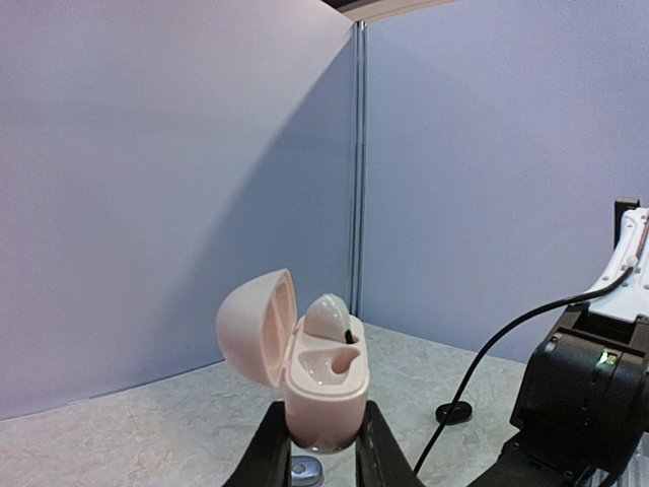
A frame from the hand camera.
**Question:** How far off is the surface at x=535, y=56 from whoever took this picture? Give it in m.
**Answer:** Somewhere near 0.65 meters.

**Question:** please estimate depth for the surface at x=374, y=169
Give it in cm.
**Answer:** Its depth is about 101 centimeters.

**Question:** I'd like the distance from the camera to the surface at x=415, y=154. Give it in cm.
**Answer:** The camera is 91 centimeters from the surface at x=415, y=154.

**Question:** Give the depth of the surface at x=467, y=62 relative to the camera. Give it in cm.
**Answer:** About 77 centimeters.

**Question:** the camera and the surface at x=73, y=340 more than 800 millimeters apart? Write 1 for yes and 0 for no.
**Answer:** 0

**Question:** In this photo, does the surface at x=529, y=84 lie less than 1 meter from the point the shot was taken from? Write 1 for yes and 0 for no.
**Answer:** 1

